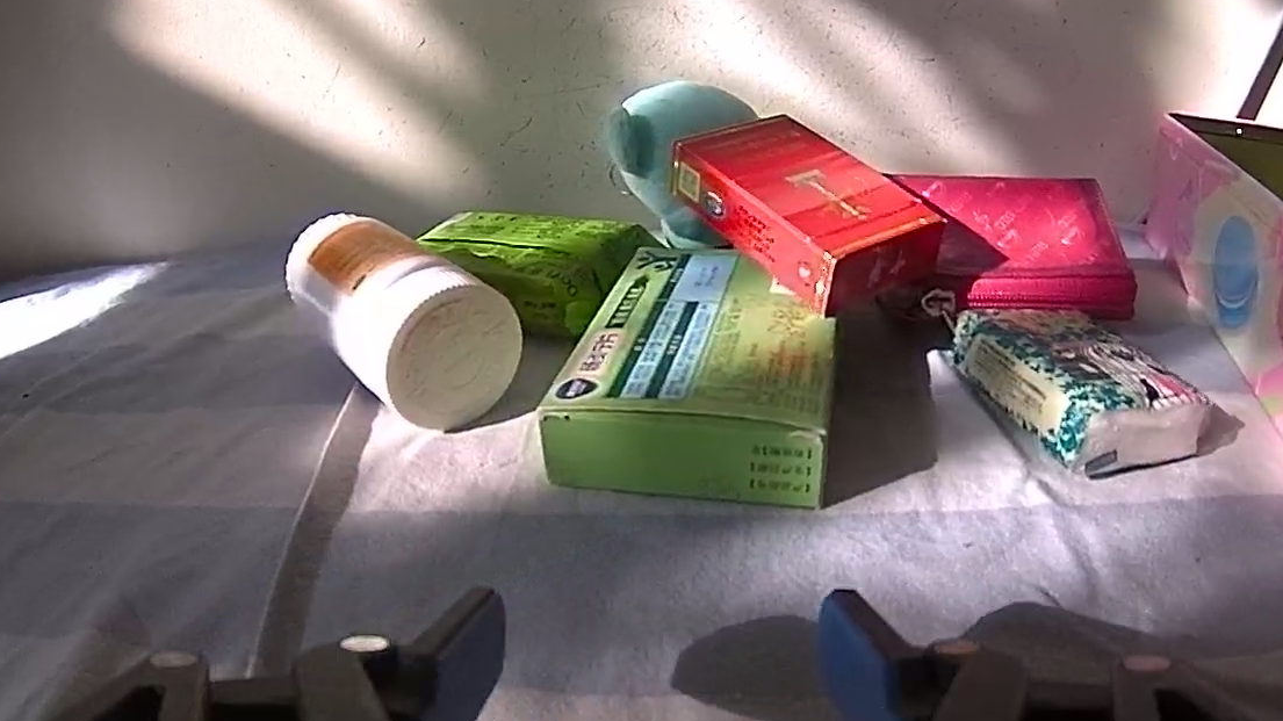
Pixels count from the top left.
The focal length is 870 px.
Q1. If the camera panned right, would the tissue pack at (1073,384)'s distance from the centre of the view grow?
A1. no

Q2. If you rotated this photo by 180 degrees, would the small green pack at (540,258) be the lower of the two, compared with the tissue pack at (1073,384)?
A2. yes

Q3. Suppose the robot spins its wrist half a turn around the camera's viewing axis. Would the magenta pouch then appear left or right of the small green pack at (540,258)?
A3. left

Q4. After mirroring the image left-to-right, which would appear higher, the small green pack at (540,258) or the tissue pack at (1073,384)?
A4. the small green pack

